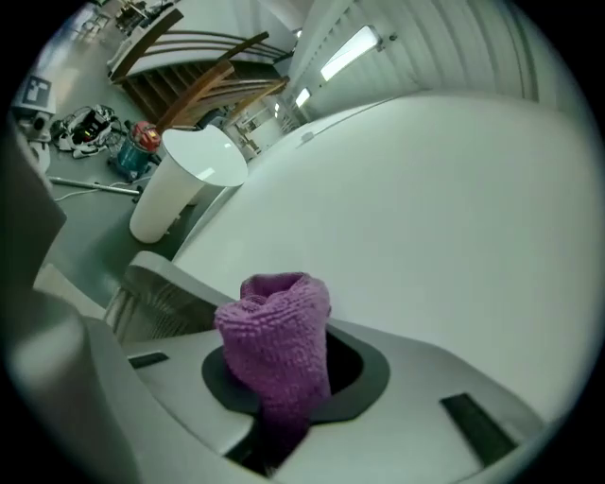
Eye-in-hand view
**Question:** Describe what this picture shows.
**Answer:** A fisheye view from a gripper shows a bunched-up purple cloth in front of a large white surface, with a white cylinder, wooden steps and assorted equipment in the background.

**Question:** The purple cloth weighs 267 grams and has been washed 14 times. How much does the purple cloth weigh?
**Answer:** 267 grams

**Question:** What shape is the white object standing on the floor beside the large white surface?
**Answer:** It is shaped like a cylinder.

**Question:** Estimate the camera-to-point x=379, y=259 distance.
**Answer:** 13.9 centimeters

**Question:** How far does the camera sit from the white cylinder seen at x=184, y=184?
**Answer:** 60.4 centimeters

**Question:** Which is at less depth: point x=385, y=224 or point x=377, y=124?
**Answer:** point x=385, y=224

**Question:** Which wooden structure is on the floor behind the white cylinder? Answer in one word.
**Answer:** Stairs

